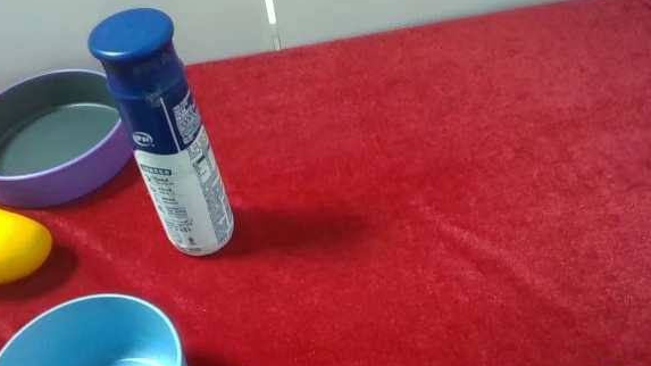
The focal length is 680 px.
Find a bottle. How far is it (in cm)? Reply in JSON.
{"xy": [166, 136], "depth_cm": 42.1}
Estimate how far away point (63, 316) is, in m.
0.42
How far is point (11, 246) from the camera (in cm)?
48.3
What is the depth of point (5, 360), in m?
0.40
